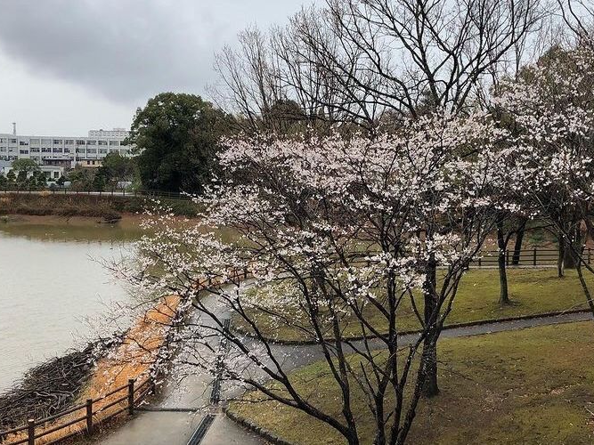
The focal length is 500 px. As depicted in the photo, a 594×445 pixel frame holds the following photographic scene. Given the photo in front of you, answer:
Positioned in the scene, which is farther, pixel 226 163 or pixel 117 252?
pixel 117 252

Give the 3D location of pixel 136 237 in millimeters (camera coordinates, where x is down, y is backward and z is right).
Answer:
(1085, -37385, -11850)

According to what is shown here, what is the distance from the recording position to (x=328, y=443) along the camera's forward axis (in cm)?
933

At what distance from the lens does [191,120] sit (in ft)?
144

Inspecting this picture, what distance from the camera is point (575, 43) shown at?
1424 cm

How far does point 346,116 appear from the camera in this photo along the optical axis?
13.5 m

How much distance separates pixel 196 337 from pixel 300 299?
2829 millimetres

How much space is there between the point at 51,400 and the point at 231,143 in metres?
9.84

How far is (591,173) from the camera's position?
9.13 m

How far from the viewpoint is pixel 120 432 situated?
10429 millimetres

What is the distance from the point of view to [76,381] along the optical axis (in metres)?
13.4

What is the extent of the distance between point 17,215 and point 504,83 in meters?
46.2

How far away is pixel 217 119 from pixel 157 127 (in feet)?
45.5

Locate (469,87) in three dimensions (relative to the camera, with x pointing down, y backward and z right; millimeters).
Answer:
(-3095, -11451, 3963)

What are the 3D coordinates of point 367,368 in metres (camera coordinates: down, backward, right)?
(3.62, -12.47, 1.75)

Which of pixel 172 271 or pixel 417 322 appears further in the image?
pixel 417 322

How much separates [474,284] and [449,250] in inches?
539

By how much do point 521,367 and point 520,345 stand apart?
5.09ft

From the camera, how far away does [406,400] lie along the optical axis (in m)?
10.5

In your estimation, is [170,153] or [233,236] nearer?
[233,236]

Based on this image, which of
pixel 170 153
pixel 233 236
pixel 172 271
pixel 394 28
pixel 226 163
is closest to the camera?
pixel 172 271

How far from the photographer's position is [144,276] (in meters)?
8.90

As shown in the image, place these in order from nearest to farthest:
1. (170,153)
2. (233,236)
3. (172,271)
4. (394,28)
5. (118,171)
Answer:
(172,271)
(394,28)
(233,236)
(170,153)
(118,171)
